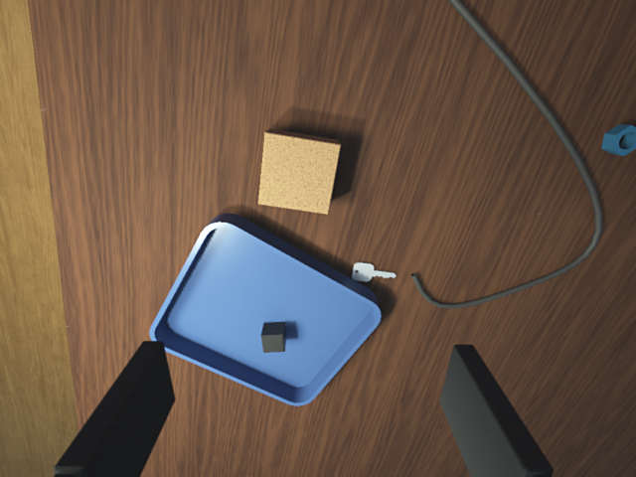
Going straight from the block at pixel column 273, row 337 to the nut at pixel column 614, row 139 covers 41.0 cm.
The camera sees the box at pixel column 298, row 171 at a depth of 30.0 cm.
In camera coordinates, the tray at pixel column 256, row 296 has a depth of 39.4 cm.
